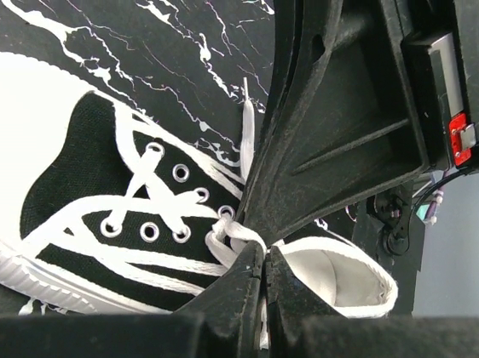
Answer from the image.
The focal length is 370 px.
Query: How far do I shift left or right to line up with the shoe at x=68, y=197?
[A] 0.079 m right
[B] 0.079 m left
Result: [B] 0.079 m left
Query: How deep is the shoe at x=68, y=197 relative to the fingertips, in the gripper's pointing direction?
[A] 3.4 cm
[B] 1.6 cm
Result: [B] 1.6 cm
